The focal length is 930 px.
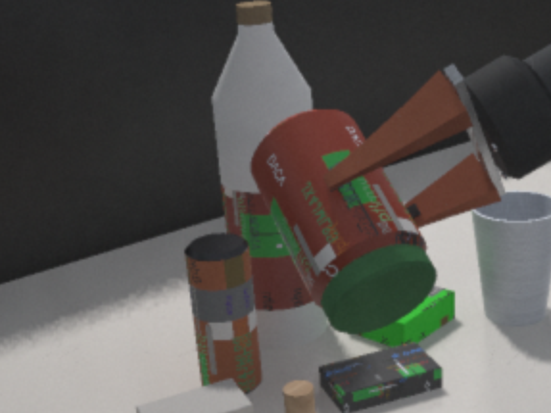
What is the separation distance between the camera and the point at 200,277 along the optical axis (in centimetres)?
75.3

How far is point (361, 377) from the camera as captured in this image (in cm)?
76.6

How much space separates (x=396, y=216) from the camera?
494 mm

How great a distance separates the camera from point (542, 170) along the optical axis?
128.3 centimetres

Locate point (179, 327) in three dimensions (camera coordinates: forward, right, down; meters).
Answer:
(0.925, -0.095, 0.120)

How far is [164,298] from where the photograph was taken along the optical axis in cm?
99.1

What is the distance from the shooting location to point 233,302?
2.490ft

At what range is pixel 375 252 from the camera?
478 mm

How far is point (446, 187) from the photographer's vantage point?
21.84 inches

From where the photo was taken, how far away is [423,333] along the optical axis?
855 millimetres

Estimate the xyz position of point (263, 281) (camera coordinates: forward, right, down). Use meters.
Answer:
(0.843, -0.010, 0.068)
